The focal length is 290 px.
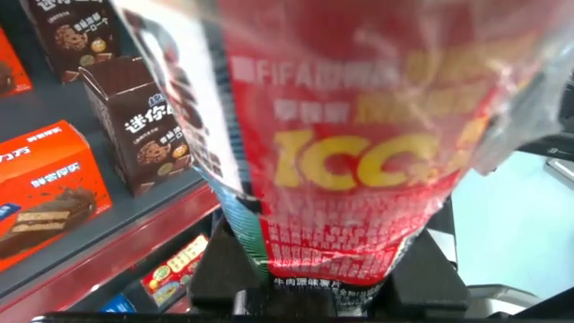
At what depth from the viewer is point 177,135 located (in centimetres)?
30.5
